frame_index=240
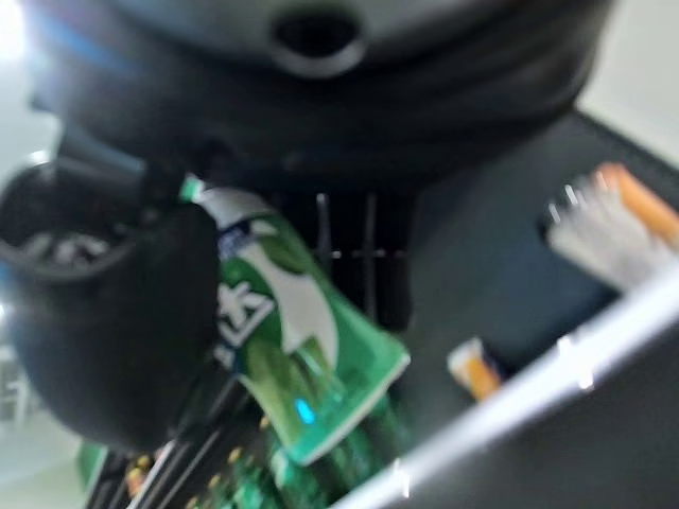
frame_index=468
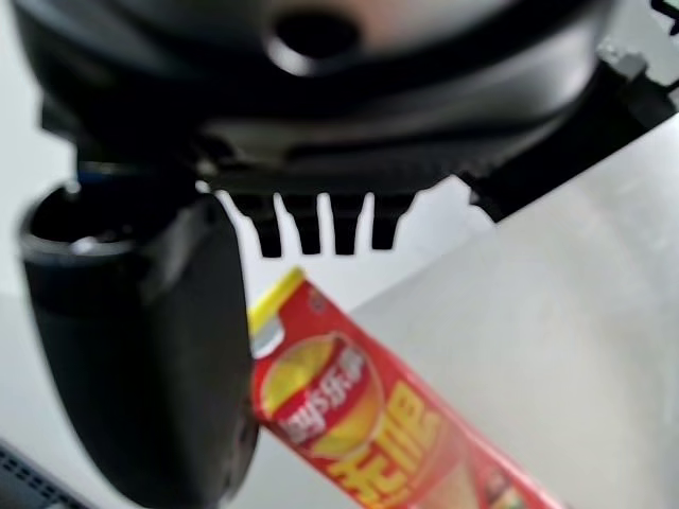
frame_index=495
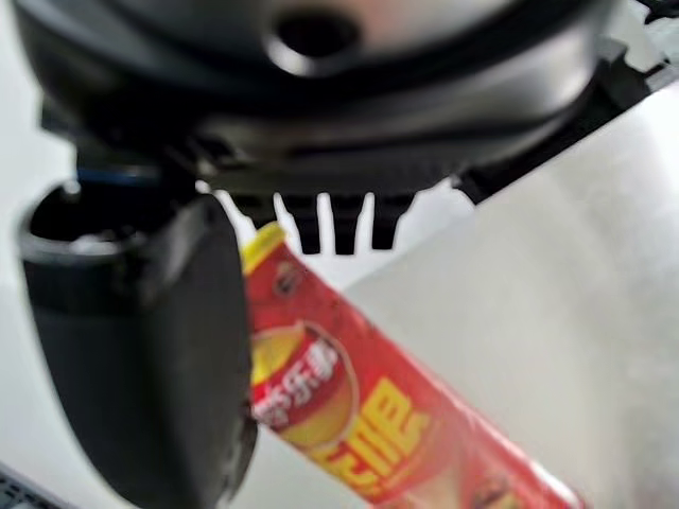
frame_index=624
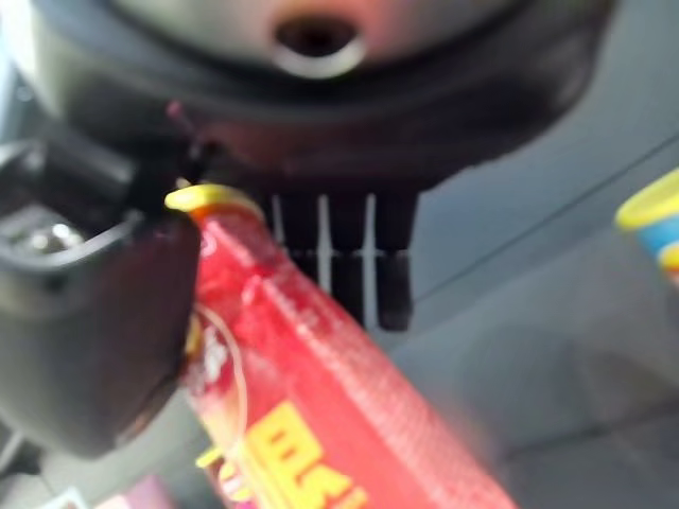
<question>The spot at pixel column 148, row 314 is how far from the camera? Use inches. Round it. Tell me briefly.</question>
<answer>About 3 inches.</answer>
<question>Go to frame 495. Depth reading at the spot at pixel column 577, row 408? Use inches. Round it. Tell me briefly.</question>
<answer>Around 8 inches.</answer>
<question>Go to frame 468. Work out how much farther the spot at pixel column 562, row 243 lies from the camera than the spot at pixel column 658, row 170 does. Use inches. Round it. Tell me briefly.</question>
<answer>I'd say 2 inches.</answer>
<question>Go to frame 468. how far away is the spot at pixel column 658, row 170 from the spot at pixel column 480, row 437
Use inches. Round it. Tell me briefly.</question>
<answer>My estimate is 13 inches.</answer>
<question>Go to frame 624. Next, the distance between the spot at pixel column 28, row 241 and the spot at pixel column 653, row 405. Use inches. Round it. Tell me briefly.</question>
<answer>Best guess: 18 inches.</answer>
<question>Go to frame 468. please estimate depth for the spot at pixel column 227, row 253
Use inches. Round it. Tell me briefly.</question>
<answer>I'd estimate 3 inches.</answer>
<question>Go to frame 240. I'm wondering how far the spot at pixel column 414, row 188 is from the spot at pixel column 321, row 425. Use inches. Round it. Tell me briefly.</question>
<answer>roughly 3 inches</answer>
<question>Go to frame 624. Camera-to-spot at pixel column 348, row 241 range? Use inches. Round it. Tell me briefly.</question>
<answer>Close to 5 inches.</answer>
